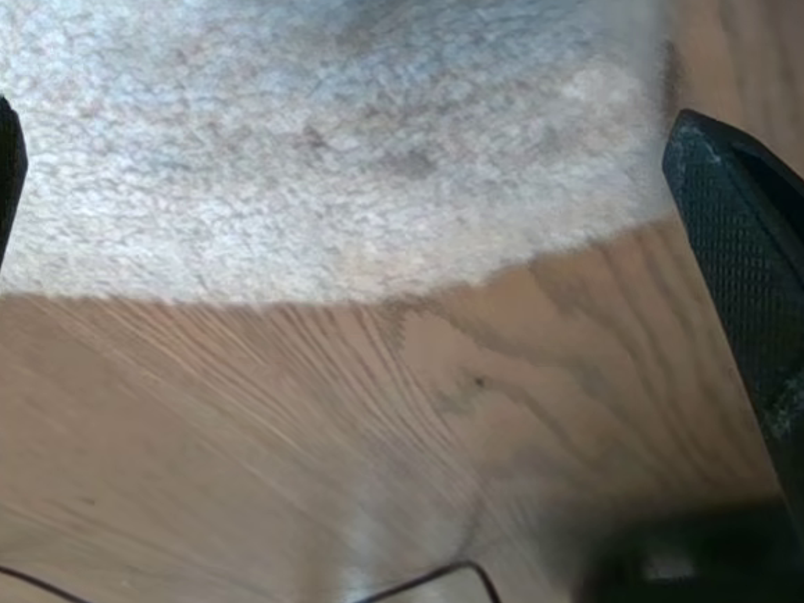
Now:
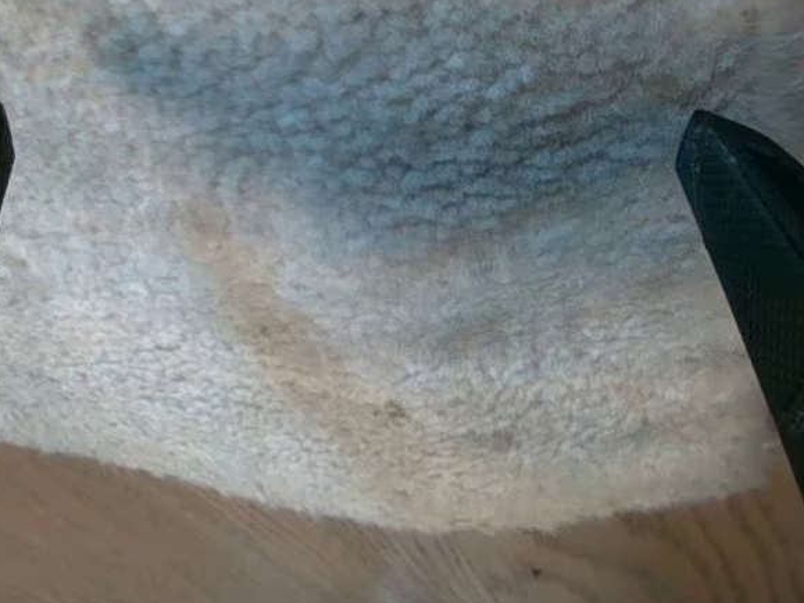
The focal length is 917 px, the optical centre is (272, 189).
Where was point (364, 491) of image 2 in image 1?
[298, 256]
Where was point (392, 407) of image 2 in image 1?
[310, 134]
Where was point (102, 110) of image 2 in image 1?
out of view
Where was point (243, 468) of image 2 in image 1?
[181, 259]
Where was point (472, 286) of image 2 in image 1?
out of view
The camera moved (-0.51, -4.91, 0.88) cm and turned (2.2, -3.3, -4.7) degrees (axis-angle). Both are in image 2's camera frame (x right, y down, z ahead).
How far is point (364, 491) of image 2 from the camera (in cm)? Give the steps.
In image 1: (298, 256)
Lens distortion: small
Corrected for the turn = (298, 256) rotated by (-2.2, 3.3, 4.7) degrees = (344, 296)
Disparity in y = 296 - 491 = -195 px
Pixels from centre = 296 - 189 = 107 px
Depth = (focal length * move down - pixels from centre * move ahead) / disparity = (917 * (-4.91) - 107 * 0.88) / (-195) = (-4502.47 - 94.16) / (-195) = -4596.63 / (-195) = 23.6 cm
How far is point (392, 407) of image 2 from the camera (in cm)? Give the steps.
In image 1: (310, 134)
Lens distortion: small
Corrected for the turn = (310, 134) rotated by (-2.2, 3.3, 4.7) degrees = (366, 175)
Disparity in y = 175 - 407 = -232 px
Pixels from centre = 175 - 189 = -14 px
Depth = (focal length * move down - pixels from centre * move ahead) / disparity = (917 * (-4.91) - (-14) * 0.88) / (-232) = (-4502.47 - (-12.32)) / (-232) = -4490.15 / (-232) = 19.4 cm
